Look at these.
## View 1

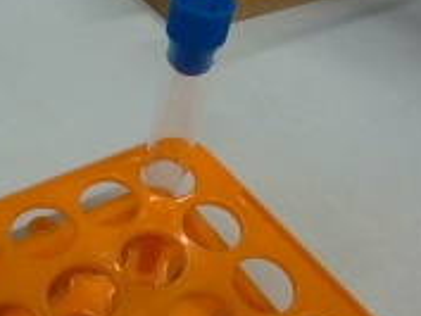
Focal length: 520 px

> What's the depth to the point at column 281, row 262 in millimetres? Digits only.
157
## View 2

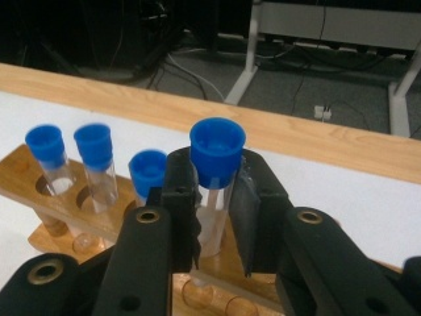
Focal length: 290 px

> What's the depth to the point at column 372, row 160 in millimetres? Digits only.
330
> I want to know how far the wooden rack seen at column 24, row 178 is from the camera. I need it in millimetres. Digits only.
157
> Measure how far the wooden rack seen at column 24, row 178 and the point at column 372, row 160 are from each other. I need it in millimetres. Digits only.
334
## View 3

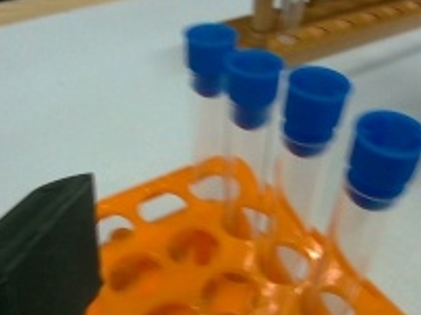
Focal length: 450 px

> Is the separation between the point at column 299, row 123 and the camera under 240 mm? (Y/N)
Y
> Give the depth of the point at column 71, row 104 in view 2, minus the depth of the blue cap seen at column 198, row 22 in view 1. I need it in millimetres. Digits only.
276
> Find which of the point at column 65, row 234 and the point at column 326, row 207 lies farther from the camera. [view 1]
point at column 326, row 207
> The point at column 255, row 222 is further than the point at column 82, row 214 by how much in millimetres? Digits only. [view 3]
78
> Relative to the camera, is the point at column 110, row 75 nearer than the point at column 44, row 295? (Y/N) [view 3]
N
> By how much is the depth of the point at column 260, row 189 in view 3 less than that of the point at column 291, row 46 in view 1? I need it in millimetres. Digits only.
183
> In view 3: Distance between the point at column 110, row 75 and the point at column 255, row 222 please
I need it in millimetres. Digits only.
212
